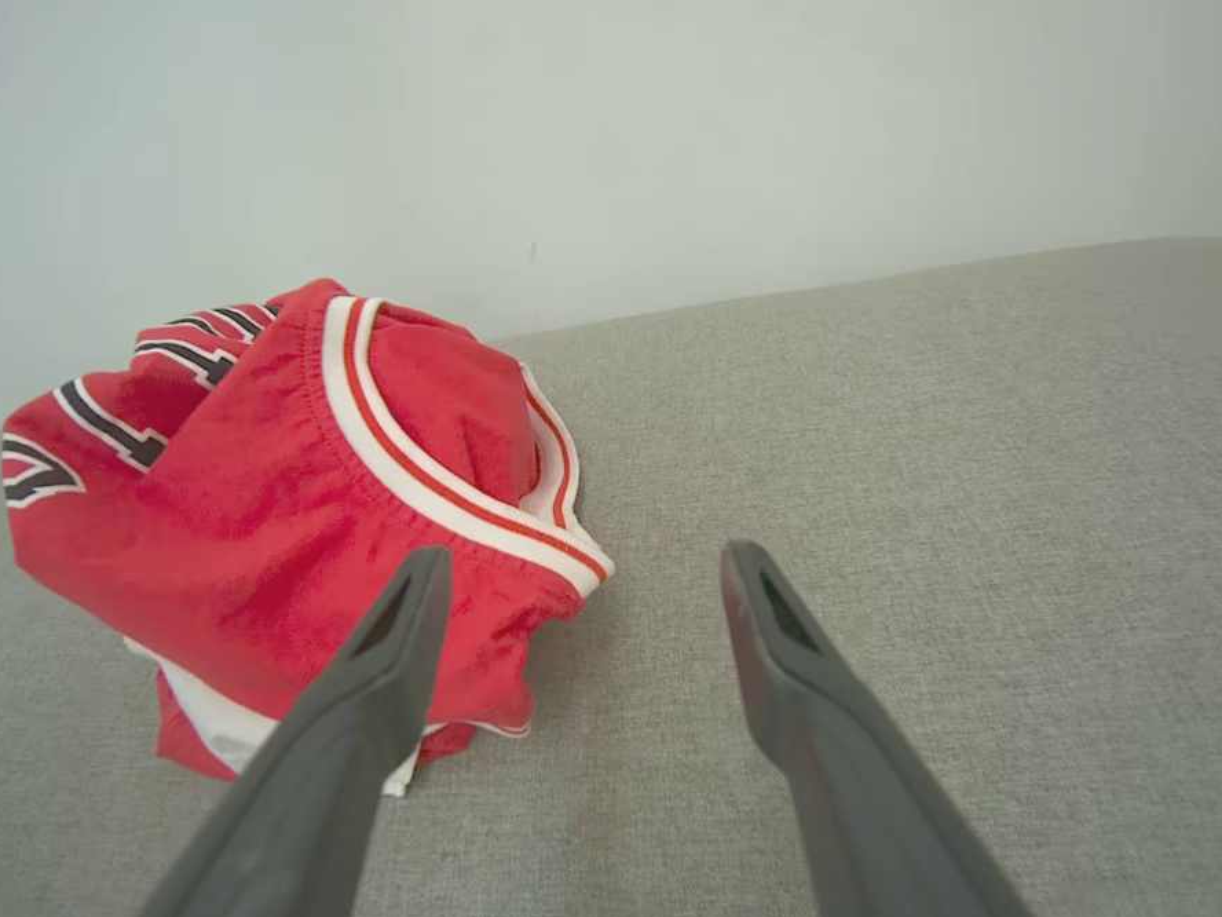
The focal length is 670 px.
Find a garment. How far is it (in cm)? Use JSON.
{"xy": [278, 511], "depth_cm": 19.8}
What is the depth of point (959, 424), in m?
0.280
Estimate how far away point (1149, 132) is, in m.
0.473
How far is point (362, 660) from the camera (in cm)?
8.3
